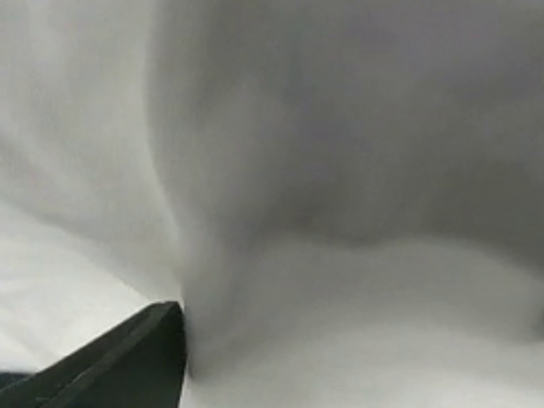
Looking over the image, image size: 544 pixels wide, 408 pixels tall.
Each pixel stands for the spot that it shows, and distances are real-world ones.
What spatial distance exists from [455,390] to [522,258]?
0.146 feet

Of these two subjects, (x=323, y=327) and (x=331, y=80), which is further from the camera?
(x=323, y=327)

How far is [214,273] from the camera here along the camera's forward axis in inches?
6.00

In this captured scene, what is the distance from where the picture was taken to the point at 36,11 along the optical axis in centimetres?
12.7

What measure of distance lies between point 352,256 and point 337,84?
0.037 m

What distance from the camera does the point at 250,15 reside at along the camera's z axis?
0.374 ft

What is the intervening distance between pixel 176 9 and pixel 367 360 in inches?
3.20

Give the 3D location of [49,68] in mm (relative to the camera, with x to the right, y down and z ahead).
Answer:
(-34, -21, 134)

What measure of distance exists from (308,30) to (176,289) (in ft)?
0.218

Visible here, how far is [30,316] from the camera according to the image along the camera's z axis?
0.186m

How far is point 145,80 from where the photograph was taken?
0.423 ft

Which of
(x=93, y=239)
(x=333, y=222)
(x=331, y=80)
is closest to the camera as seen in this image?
(x=331, y=80)

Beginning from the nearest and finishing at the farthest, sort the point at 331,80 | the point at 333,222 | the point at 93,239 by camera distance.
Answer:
1. the point at 331,80
2. the point at 333,222
3. the point at 93,239

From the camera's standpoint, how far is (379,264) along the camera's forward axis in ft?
0.471

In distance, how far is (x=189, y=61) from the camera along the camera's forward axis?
0.402 ft

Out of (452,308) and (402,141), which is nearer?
(402,141)

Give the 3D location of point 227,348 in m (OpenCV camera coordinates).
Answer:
(-0.008, 0.028, 0.165)

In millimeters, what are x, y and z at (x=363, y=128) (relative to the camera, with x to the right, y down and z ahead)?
(14, -11, 122)

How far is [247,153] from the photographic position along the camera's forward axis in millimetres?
131

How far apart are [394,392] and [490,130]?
74 millimetres

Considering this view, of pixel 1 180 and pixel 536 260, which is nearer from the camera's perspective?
pixel 536 260

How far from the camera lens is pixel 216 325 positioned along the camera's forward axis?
16.1 cm

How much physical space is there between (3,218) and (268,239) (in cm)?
5.4
